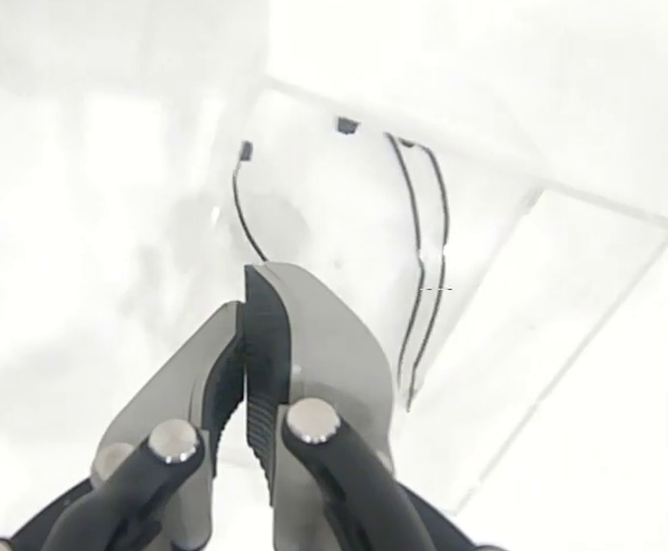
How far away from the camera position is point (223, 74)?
13.2 centimetres

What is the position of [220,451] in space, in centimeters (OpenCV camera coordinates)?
(-4.4, 6.7, 18.8)

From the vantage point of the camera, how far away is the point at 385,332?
0.177 metres

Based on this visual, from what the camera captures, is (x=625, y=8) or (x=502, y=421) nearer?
(x=625, y=8)

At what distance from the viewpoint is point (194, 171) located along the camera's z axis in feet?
0.465

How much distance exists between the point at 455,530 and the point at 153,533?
0.046 metres

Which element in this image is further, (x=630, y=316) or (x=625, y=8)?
(x=630, y=316)

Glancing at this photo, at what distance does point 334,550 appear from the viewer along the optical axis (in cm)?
7.8

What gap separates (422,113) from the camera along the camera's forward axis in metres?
0.147

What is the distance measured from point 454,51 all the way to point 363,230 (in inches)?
2.04

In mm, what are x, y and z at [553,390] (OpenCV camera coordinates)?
(76, 42, 201)

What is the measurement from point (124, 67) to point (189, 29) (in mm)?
19

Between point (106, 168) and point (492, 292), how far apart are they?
0.411 feet

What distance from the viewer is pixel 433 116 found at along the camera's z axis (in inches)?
5.84

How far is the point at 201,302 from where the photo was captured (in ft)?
0.524

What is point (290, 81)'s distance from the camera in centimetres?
13.7

